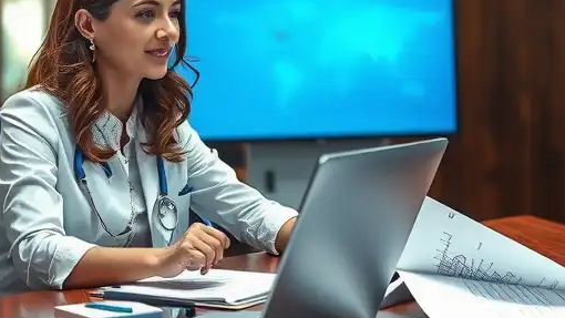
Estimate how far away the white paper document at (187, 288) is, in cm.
163.7
